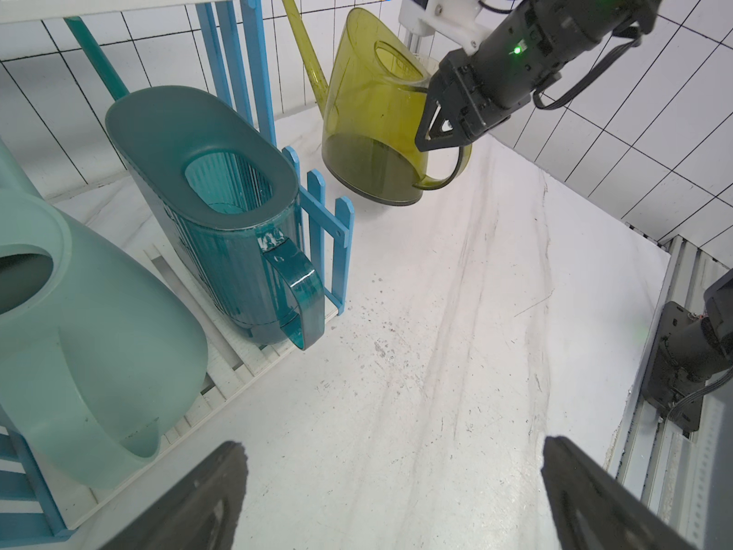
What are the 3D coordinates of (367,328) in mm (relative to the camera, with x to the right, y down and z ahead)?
(2, 62, 382)

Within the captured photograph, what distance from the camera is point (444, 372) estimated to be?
1.202 feet

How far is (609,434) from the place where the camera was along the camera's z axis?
0.358 metres

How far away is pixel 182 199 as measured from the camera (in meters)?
0.194

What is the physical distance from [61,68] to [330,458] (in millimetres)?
496

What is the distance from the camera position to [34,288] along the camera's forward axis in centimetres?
19.0

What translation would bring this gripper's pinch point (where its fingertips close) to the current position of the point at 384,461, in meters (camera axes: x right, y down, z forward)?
(0.014, 0.125, 0.213)

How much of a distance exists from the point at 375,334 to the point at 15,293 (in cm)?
29.5

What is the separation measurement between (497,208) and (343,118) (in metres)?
0.346

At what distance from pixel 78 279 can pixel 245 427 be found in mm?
193

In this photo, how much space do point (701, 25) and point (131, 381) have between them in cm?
80.0

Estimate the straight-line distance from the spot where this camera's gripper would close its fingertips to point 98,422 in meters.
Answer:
0.166

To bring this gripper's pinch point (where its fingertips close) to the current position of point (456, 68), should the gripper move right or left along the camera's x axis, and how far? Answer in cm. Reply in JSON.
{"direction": "right", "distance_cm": 6.5}

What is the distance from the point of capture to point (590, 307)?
18.05 inches

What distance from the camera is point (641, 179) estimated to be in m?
0.579

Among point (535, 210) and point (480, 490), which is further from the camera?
point (535, 210)

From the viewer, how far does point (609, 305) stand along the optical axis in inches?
18.36

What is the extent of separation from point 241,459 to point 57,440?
0.432 ft

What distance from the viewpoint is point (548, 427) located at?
0.351m

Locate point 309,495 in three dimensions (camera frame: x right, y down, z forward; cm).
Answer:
(-5.2, 18.9, 28.5)

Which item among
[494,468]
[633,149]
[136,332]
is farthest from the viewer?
[633,149]

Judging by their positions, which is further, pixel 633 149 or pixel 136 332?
pixel 633 149

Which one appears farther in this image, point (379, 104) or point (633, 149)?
point (633, 149)

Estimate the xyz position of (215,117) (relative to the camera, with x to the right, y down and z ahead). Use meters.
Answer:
(-0.113, -0.111, 0.235)

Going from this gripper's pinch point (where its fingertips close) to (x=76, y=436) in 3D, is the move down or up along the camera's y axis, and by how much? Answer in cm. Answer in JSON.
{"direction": "down", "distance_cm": 2.7}

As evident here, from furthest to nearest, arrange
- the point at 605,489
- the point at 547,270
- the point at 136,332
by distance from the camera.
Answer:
1. the point at 547,270
2. the point at 136,332
3. the point at 605,489

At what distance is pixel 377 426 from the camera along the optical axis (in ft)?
1.065
